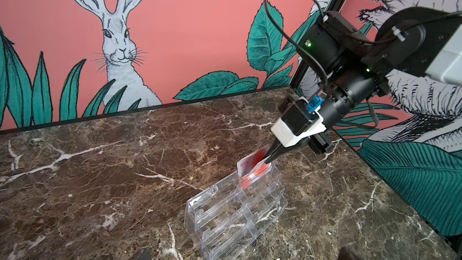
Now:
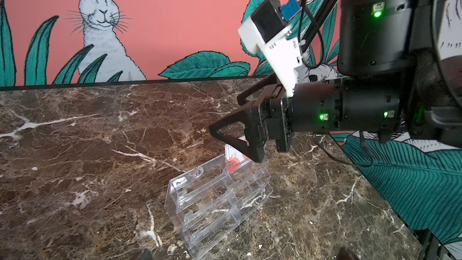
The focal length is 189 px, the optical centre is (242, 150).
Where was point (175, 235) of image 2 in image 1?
[195, 252]
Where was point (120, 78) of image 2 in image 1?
[139, 105]
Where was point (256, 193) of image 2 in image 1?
[271, 206]
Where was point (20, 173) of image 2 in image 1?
[58, 200]
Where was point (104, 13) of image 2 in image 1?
[124, 51]
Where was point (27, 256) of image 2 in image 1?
out of view
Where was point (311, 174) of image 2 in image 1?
[326, 183]
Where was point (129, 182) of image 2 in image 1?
[151, 202]
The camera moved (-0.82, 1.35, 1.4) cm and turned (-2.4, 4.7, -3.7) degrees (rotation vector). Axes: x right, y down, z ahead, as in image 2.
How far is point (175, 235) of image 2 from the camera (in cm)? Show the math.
Match in image 1: (195, 252)
Lens distortion: small, but non-square pixels can throw off triangulation
Estimated depth ≈ 32.0 cm
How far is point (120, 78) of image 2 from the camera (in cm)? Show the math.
Match in image 1: (139, 105)
Lens distortion: small, but non-square pixels can throw off triangulation
Estimated depth ≈ 48.0 cm
